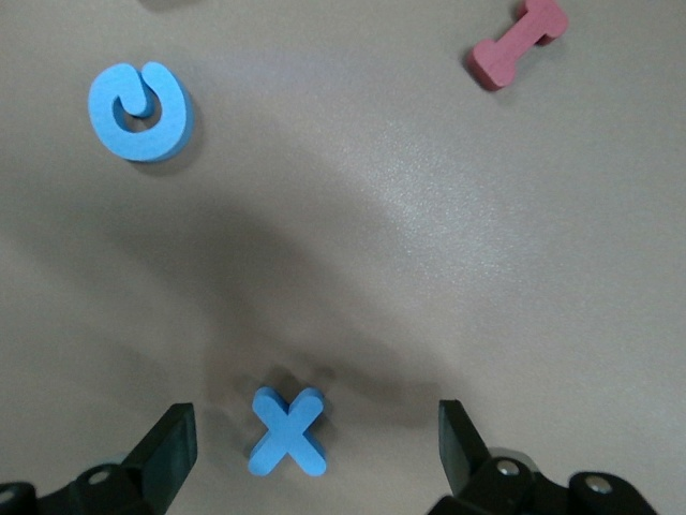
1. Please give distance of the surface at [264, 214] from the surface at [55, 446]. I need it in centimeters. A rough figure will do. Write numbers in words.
Twelve centimetres
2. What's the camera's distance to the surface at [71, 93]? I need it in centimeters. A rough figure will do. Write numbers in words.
Fourteen centimetres
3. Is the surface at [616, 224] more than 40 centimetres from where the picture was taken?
No
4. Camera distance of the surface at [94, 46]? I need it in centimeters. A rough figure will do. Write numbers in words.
Fourteen centimetres
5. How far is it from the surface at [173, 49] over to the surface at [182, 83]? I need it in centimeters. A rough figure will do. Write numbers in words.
One centimetre
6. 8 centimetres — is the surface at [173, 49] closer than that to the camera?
No
